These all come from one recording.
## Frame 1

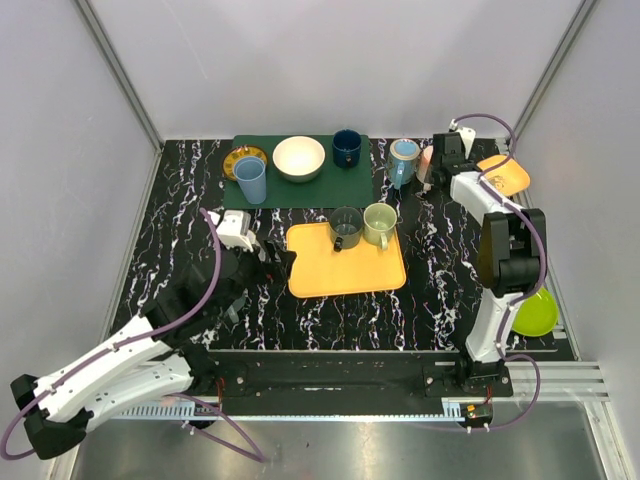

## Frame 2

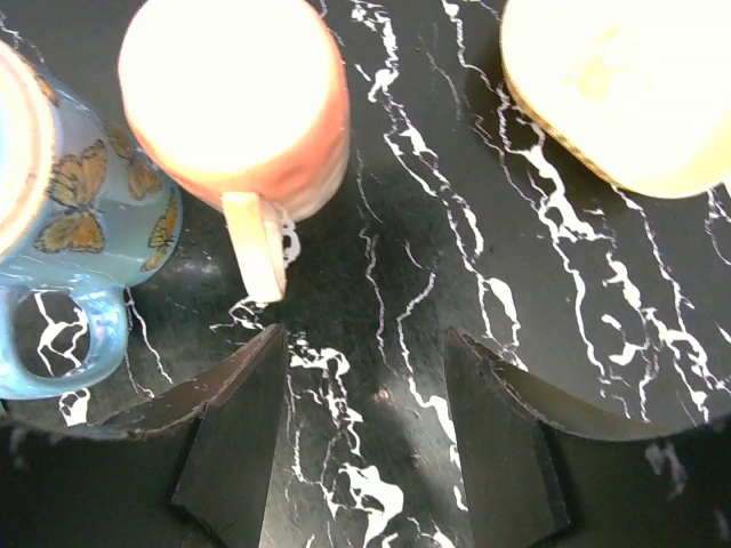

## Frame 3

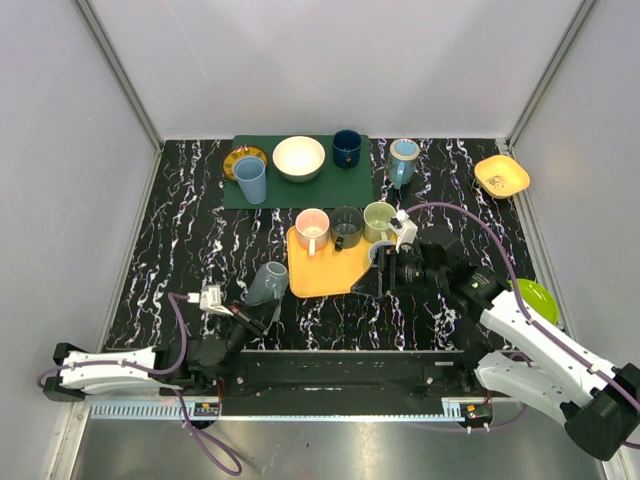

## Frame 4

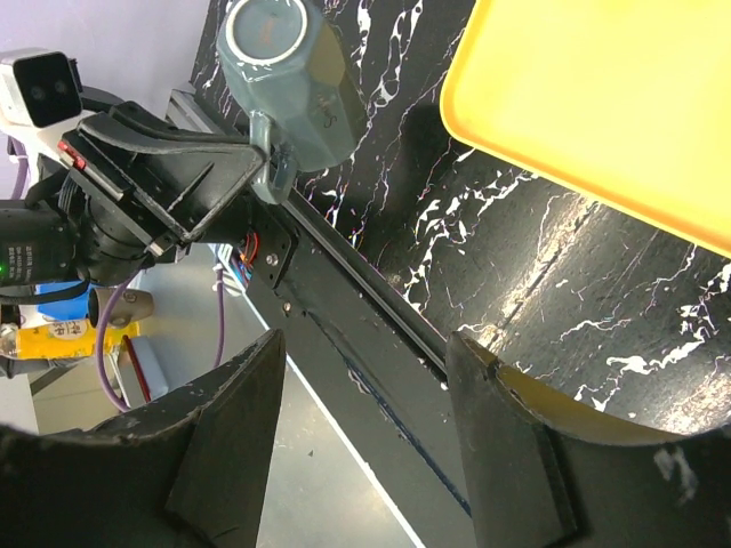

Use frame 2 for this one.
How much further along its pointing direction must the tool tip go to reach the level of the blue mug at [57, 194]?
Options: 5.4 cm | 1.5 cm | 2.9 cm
2.9 cm

